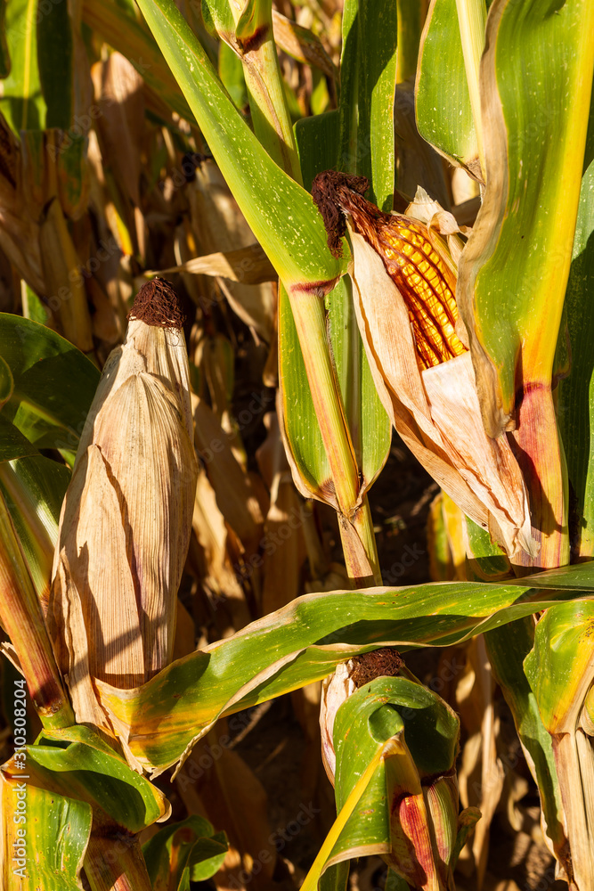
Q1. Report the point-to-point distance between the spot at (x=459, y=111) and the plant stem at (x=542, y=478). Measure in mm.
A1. 197

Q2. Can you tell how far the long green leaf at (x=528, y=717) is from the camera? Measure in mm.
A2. 560

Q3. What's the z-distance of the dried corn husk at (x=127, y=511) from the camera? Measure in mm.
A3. 464

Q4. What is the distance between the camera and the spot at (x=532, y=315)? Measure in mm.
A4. 422

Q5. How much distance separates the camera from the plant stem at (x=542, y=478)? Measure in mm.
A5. 451

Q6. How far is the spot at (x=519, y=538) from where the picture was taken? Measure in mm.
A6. 452

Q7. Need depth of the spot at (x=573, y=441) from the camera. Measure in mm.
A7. 506

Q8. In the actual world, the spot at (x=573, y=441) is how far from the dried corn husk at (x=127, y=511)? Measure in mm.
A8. 244

